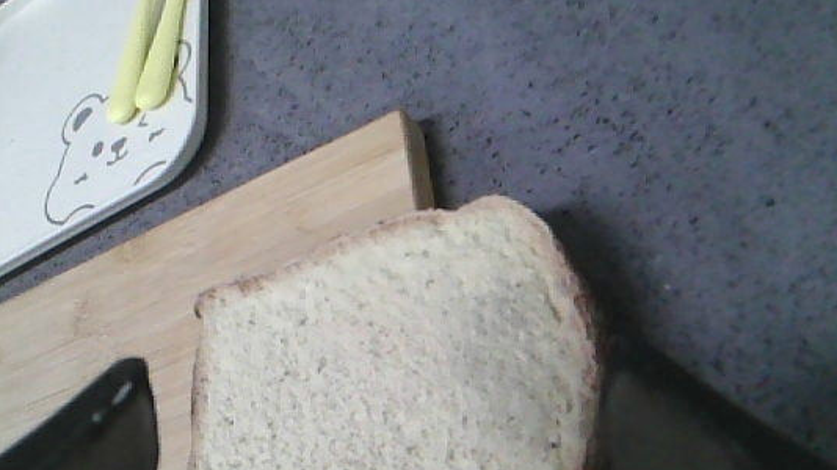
(1) hand lined up w/ the bread to within 0.03 metres?
Solution: Nope
(2) Does the TCP fall short of the bread after 0.2 metres along its heading?
Solution: Nope
